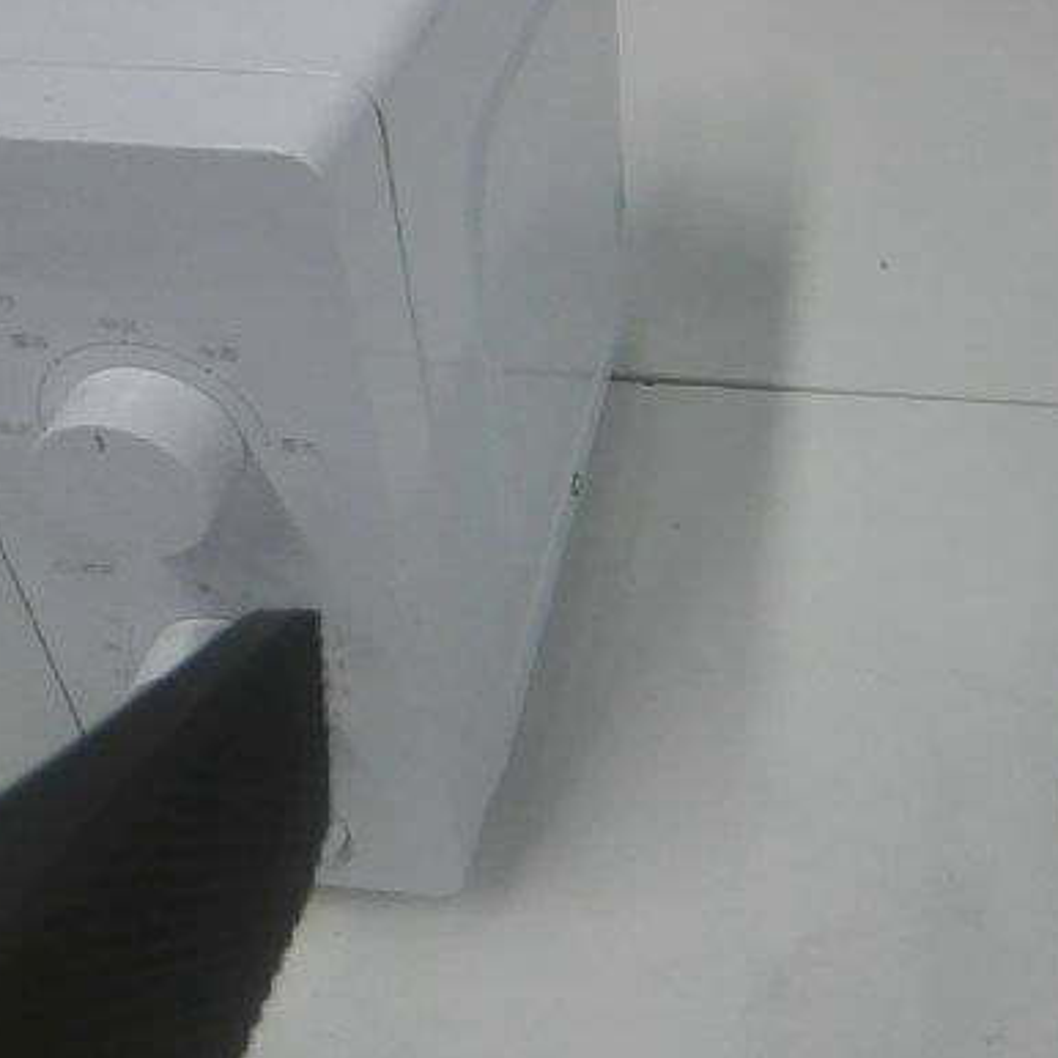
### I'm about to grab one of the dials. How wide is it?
3.6 centimeters

